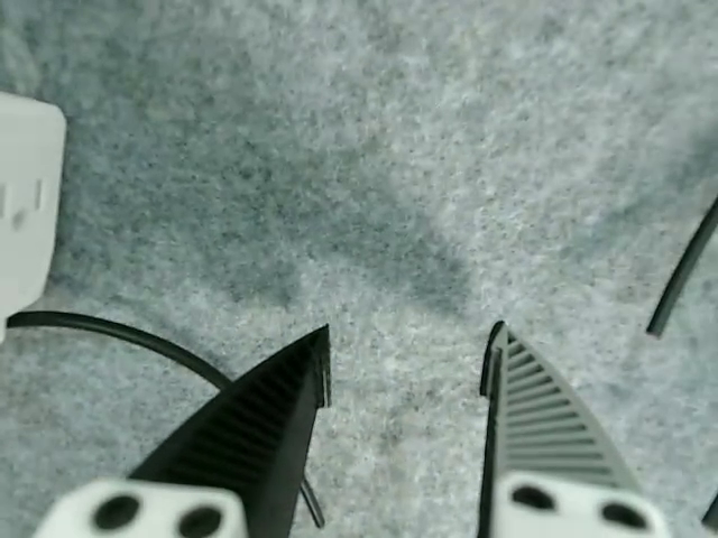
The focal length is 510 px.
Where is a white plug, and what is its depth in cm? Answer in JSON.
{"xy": [34, 126], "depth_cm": 10.3}
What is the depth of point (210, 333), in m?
0.135
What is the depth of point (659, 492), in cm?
15.0
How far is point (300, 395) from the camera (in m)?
0.106
